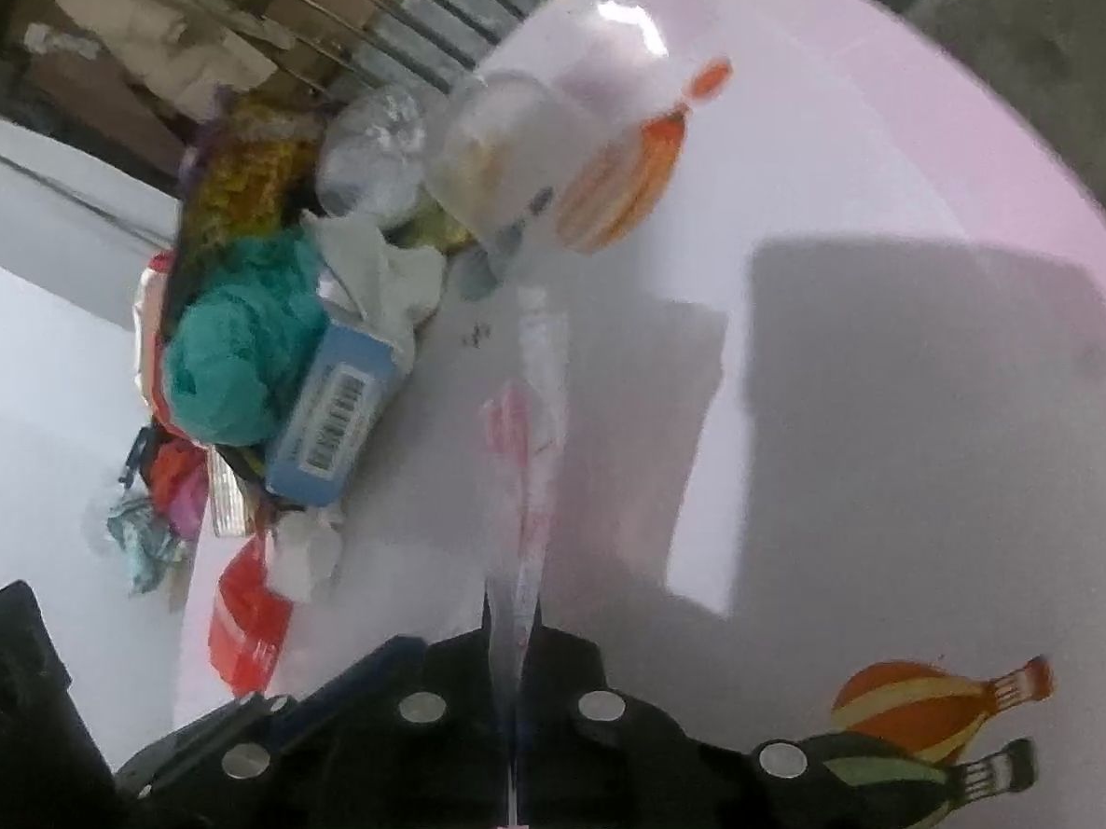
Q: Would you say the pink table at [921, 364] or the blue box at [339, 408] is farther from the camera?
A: The blue box.
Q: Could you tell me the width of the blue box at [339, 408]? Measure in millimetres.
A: 31 millimetres.
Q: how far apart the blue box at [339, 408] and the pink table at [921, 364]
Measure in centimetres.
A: 18.5 centimetres.
